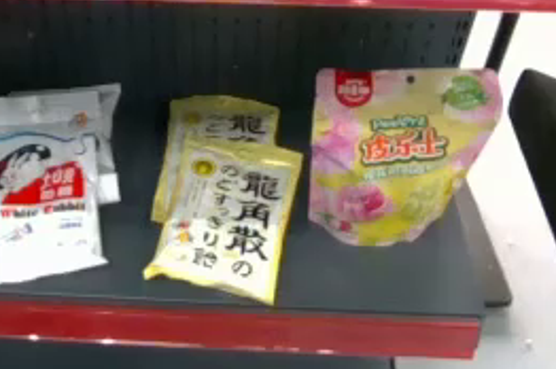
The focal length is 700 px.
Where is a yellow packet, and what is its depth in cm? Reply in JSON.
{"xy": [219, 249], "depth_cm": 70.3}
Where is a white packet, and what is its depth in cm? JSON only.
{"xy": [35, 130], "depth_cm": 77.7}
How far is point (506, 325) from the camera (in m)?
1.19
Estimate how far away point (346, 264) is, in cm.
72.4
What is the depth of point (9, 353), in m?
1.08
